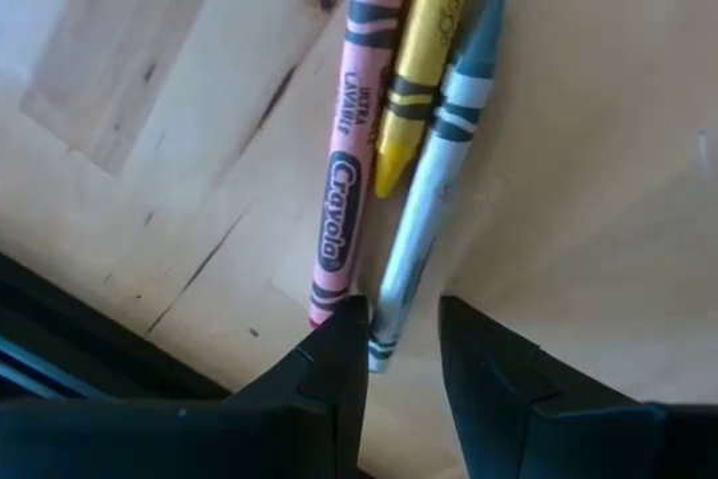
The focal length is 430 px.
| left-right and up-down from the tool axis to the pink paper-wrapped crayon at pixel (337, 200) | 17 millimeters left, then 33 millimeters up |
